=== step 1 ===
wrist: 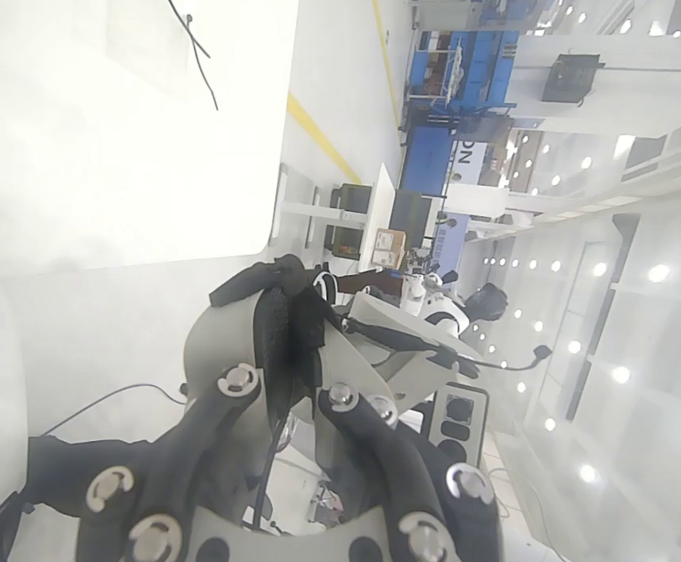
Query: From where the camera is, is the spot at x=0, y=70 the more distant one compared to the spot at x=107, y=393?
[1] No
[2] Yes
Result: 1
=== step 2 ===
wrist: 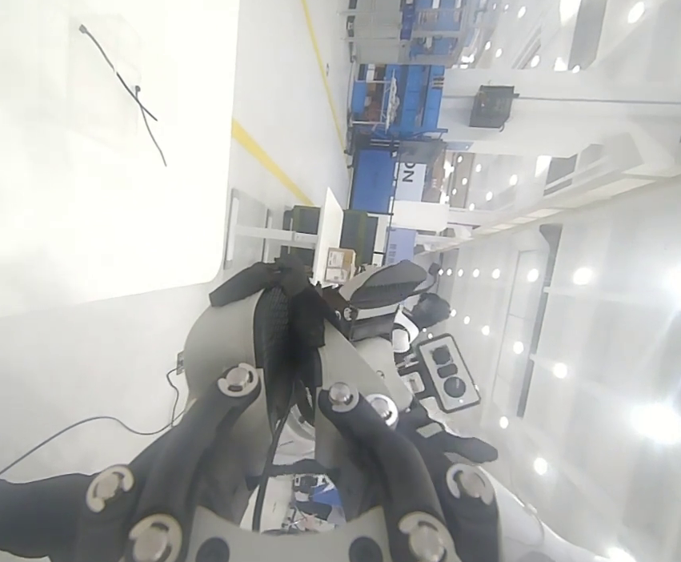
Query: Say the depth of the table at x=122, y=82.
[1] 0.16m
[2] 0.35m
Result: 2
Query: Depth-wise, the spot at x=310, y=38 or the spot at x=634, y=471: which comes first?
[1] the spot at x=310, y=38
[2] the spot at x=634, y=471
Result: 1
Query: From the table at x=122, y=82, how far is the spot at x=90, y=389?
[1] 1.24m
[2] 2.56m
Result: 1
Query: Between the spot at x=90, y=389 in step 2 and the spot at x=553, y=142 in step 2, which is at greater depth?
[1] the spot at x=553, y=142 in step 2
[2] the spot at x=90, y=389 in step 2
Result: 1
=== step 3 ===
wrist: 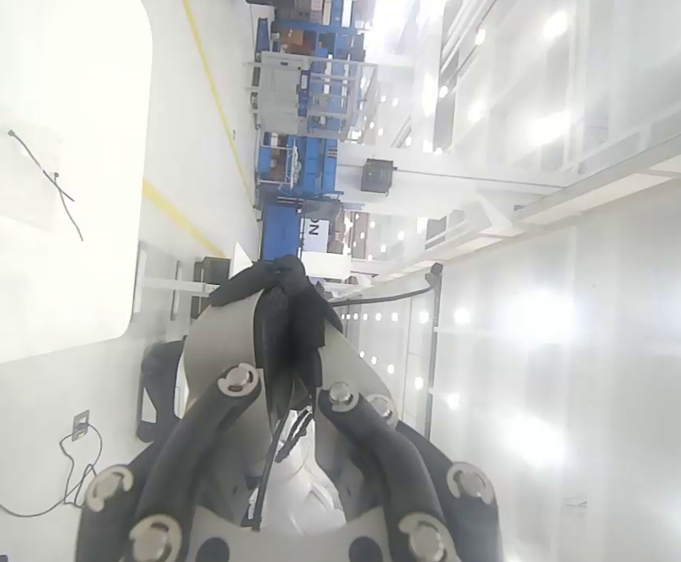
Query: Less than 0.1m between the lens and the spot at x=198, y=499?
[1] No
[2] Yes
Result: 2
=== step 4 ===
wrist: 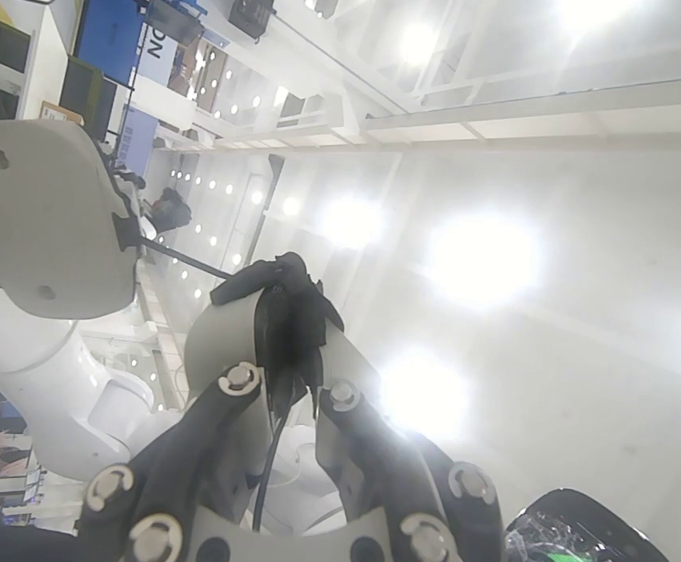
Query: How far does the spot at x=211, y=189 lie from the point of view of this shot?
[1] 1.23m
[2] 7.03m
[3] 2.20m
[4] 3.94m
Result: 2
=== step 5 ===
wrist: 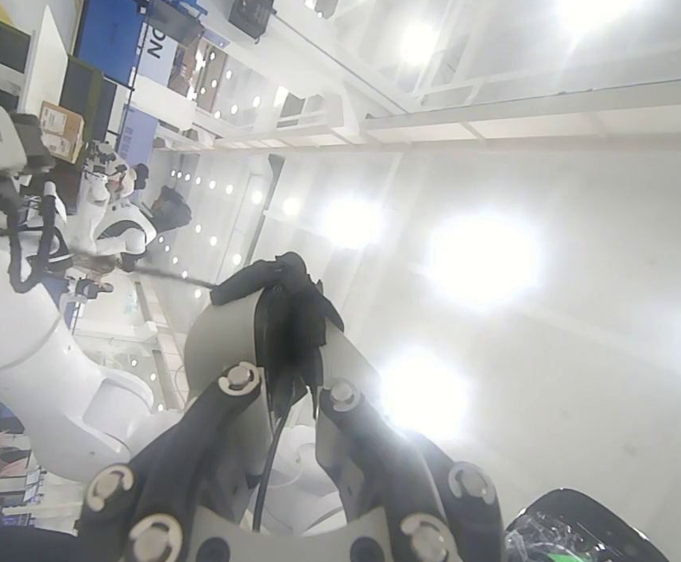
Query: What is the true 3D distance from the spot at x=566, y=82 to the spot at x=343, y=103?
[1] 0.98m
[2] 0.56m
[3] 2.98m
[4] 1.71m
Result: 3
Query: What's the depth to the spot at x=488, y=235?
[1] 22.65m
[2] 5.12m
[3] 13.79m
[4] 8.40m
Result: 2
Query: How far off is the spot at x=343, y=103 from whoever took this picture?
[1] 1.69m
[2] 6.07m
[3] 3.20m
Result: 2
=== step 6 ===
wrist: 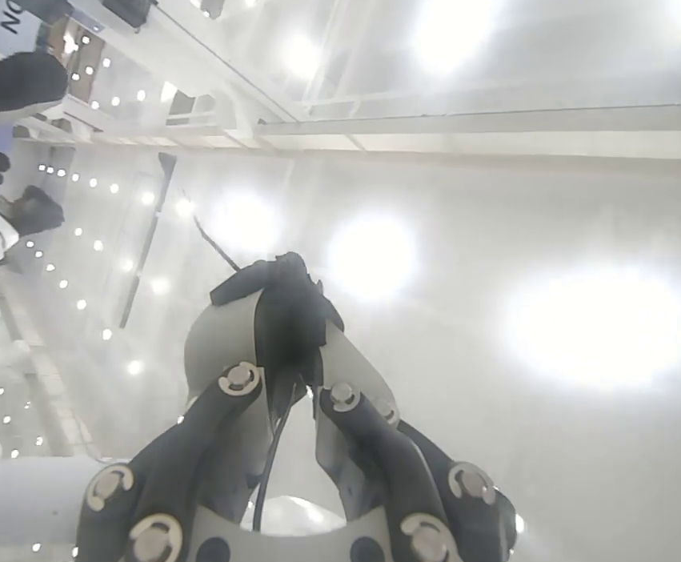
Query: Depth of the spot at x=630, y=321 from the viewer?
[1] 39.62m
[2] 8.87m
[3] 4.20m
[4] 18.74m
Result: 3
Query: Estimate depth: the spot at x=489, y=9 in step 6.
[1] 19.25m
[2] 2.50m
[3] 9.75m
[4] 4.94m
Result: 4
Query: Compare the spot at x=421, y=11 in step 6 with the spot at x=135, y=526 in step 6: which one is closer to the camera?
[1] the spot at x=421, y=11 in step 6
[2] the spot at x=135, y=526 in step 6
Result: 2
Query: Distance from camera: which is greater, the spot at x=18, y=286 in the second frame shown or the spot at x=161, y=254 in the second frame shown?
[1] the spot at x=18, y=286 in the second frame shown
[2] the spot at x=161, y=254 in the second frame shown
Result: 2
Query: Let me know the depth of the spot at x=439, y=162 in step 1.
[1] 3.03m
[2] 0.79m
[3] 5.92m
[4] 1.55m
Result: 3
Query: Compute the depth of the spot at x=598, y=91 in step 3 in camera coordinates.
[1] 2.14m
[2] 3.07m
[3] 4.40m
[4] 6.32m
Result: 3
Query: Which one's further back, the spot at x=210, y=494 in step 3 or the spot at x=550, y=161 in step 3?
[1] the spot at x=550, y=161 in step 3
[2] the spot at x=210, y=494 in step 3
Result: 1
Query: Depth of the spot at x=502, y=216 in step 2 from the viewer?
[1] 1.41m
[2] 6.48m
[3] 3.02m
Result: 2
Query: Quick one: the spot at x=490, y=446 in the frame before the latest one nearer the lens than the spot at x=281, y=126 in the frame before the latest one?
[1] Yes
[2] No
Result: 1
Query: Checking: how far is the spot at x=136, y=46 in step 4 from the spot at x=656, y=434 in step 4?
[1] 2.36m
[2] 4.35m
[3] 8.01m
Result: 3
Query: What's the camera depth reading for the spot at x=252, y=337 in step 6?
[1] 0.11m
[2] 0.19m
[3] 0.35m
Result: 1
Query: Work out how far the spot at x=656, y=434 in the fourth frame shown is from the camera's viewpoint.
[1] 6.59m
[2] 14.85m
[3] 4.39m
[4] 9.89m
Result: 3
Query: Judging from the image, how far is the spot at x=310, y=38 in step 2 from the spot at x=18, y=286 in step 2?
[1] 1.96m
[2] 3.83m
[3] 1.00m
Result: 2
